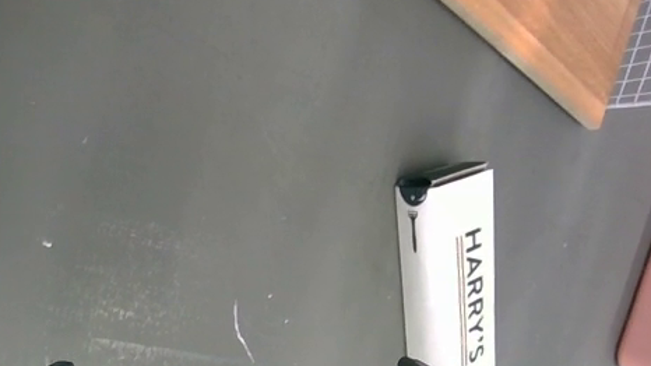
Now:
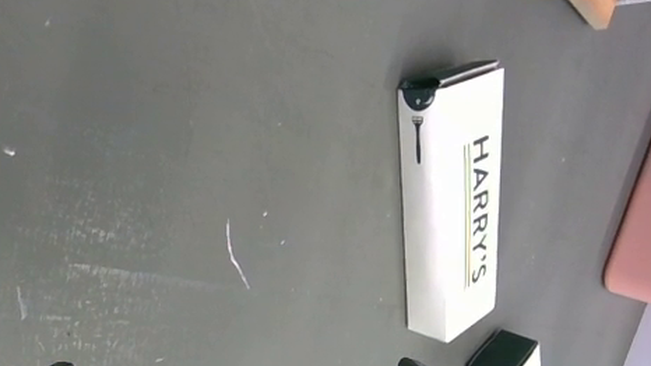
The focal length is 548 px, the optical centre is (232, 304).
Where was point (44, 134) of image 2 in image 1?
[76, 229]
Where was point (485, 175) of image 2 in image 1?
[478, 263]
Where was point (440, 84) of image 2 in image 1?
[432, 184]
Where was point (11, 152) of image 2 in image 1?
[48, 244]
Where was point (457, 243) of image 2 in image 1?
[453, 325]
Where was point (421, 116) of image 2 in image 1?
[416, 211]
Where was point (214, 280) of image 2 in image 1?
[221, 354]
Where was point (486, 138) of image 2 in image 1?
[479, 230]
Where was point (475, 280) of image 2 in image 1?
[473, 359]
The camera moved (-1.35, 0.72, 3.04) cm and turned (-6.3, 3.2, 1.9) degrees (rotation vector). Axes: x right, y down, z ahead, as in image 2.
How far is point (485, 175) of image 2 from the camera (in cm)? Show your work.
In image 1: (478, 263)
Lens distortion: small
Corrected for the turn = (478, 263) rotated by (6.3, -3.2, -1.9) degrees = (443, 196)
Parallax in x = 443 - 485 = -42 px
Pixels from centre = 443 - 232 = 211 px
Depth = (focal length * move right - pixels from centre * move ahead) / parallax = (548 * (-1.35) - 211 * 3.04) / (-42) = (-739.8 - 641.44) / (-42) = -1381.24 / (-42) = 32.9 cm
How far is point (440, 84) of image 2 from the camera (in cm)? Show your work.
In image 1: (432, 184)
Lens distortion: small
Corrected for the turn = (432, 184) rotated by (6.3, -3.2, -1.9) degrees = (398, 116)
Parallax in x = 398 - 440 = -42 px
Pixels from centre = 398 - 232 = 166 px
Depth = (focal length * move right - pixels from centre * move ahead) / parallax = (548 * (-1.35) - 166 * 3.04) / (-42) = (-739.8 - 504.64) / (-42) = -1244.44 / (-42) = 29.6 cm
